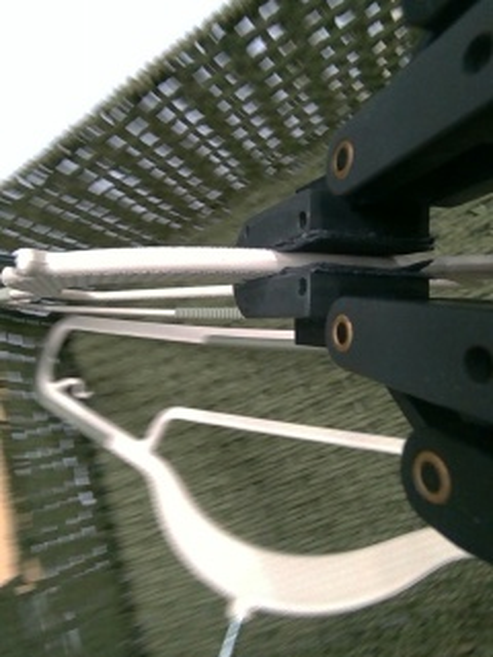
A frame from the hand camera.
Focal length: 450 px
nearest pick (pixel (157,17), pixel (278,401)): pixel (278,401)
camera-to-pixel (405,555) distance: 150 mm
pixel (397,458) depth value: 227 mm
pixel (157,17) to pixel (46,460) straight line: 350 mm
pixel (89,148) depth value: 209 mm
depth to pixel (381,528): 225 mm
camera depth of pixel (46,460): 276 mm
